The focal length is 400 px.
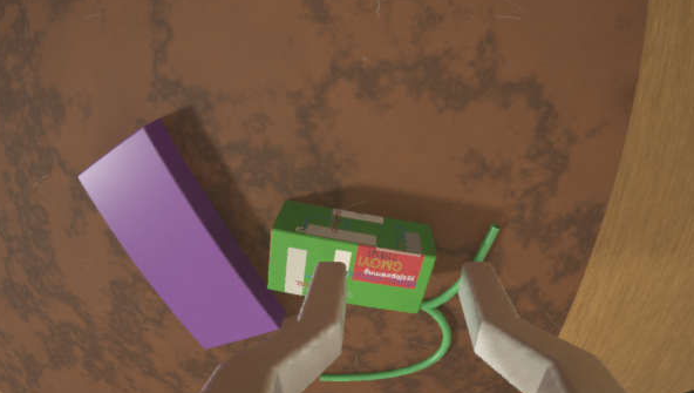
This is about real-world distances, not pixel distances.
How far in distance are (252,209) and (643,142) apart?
120.4 cm

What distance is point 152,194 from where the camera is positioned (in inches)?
8.59

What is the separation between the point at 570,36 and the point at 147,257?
0.953 ft

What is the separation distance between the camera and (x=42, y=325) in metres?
0.326

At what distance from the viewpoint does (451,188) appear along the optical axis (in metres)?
0.223

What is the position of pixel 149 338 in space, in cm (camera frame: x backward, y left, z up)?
(-30.4, 17.4, -12.5)

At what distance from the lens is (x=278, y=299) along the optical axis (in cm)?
26.8

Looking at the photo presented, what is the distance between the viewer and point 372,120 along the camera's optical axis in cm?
21.0

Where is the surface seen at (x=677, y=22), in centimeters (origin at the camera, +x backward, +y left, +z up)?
(-79.0, -95.9, 50.2)

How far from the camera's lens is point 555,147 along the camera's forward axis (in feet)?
0.677

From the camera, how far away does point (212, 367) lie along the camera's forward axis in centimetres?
31.1

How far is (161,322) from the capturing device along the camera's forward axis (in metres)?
0.293

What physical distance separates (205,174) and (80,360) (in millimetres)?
304

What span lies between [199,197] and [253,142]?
0.049 m

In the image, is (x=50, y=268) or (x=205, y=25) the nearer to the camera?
(x=205, y=25)
